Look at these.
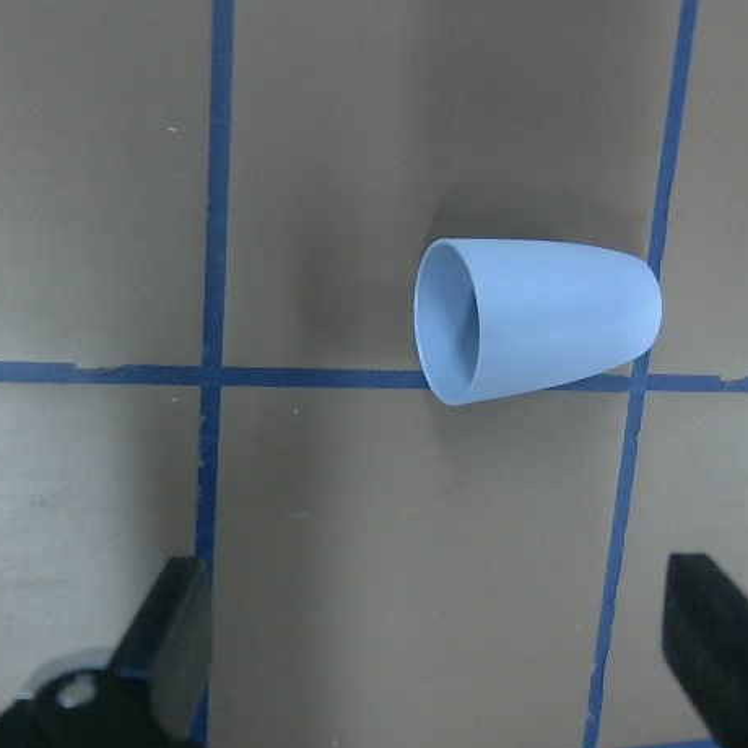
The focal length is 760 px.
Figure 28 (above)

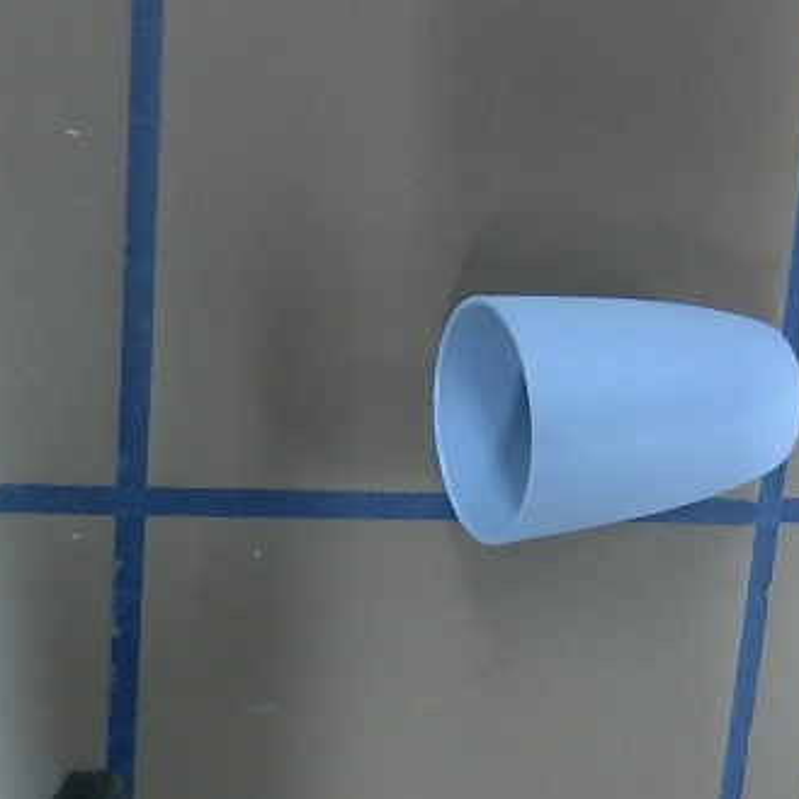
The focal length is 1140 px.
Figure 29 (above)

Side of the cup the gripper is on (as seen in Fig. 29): left
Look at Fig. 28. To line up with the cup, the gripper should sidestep right.
